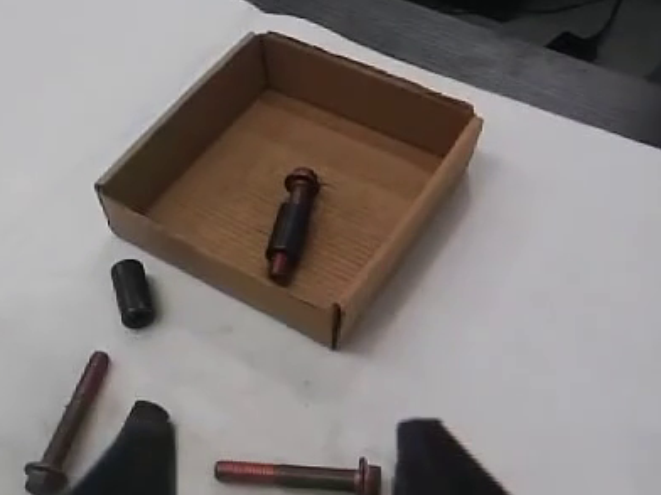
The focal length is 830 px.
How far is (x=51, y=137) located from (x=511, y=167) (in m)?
0.278

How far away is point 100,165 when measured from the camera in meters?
0.488

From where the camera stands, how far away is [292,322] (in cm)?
41.0

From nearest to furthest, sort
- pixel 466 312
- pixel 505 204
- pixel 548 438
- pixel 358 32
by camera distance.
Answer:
pixel 548 438 → pixel 466 312 → pixel 505 204 → pixel 358 32

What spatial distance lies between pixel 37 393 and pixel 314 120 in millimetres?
229

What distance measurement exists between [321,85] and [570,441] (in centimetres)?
25.2

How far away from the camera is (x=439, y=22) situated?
0.573 m

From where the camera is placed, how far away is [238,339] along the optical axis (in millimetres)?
414

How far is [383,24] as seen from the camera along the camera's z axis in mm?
573

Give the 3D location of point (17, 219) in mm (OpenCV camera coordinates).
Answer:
(-177, -16, 462)

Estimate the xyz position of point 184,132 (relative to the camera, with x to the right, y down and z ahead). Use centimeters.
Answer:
(-8.3, -6.6, 47.1)

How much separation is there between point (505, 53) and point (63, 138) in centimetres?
28.9

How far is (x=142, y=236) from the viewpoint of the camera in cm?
43.3

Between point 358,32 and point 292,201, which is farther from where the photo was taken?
point 358,32

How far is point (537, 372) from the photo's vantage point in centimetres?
40.4

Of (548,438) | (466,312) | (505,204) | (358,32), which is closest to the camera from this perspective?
(548,438)

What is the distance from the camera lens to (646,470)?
1.230ft

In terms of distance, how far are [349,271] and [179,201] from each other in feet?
0.356

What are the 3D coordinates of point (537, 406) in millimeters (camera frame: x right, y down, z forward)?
(96, 74, 394)

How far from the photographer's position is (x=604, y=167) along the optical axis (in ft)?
1.596

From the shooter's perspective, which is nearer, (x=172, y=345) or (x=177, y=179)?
(x=172, y=345)

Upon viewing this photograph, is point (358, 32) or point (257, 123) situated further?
point (358, 32)

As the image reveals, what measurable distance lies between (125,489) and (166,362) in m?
0.319
